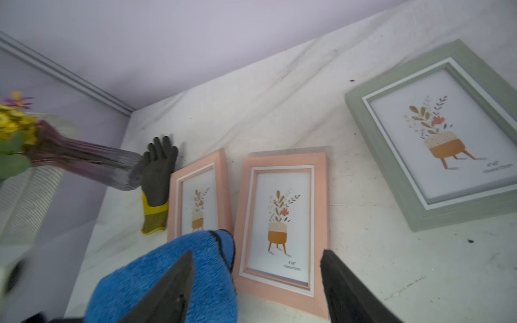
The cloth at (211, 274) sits 10 cm from the gripper's fingertips.
